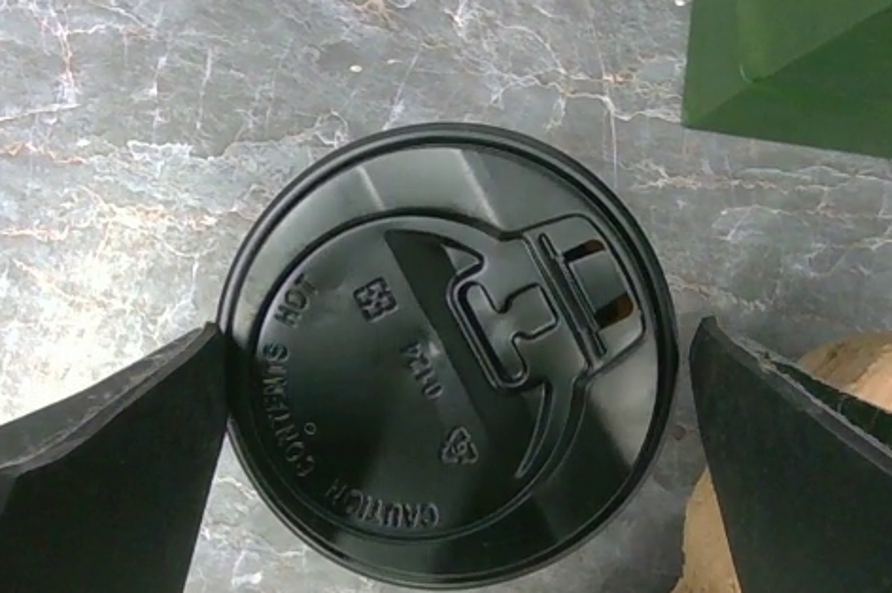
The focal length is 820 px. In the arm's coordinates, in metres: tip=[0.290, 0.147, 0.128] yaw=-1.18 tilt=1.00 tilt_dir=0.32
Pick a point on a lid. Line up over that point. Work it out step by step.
Lid: pixel (446, 314)
Going straight down, the gripper lands at: (459, 343)
Offset right in the image ≈ -0.003 m
Offset up in the image ≈ 0.006 m
Image right, in the arm's axes = (cos(yaw), sin(yaw)) = (cos(-1.18), sin(-1.18)) = (0.381, -0.925)
Image up, in the arm's axes = (-sin(yaw), cos(yaw)) = (0.925, 0.381)
Move = offset right × image right + offset up × image up = -0.003 × (0.381, -0.925) + 0.006 × (0.925, 0.381) = (0.004, 0.005) m
Goal = tip + move = (0.290, 0.147) + (0.004, 0.005) = (0.294, 0.152) m
Distance to move = √(0.004² + 0.005²) = 0.006 m
Lined up before moving (within 0.02 m)? 0.006 < 0.02, so yes
